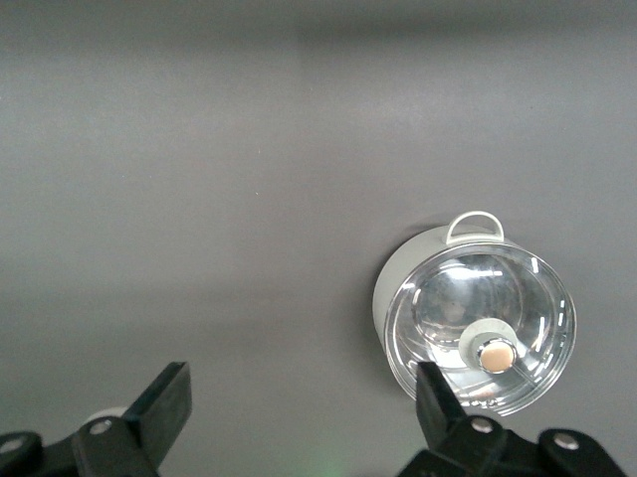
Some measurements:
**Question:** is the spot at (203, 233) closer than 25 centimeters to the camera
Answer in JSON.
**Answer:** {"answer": false}

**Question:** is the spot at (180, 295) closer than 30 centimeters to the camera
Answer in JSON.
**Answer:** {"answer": false}

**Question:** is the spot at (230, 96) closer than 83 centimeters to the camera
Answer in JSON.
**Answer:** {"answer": true}

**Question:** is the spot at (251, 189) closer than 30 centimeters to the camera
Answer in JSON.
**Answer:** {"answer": false}

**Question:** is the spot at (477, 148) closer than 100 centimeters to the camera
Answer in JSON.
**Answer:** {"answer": true}

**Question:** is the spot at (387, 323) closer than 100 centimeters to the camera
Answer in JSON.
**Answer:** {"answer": true}

